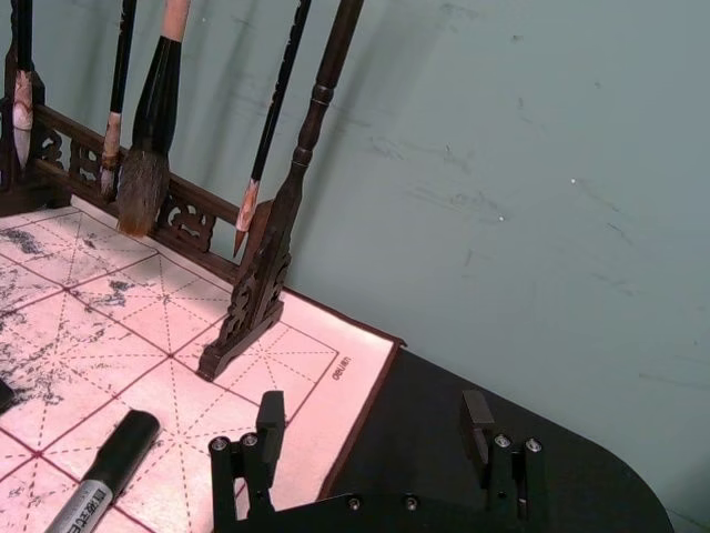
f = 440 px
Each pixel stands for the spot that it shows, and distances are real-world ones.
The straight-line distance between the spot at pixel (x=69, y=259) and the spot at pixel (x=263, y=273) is 18.3 cm.
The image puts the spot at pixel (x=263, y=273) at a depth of 30.9 cm.
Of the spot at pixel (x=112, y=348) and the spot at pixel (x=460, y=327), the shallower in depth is the spot at pixel (x=112, y=348).
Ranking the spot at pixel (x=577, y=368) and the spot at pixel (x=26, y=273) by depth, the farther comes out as the spot at pixel (x=577, y=368).
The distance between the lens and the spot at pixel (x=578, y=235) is 35.9 cm.
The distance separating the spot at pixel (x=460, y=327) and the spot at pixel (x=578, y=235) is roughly 13.0 cm.
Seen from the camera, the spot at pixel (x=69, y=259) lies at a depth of 36.4 cm.
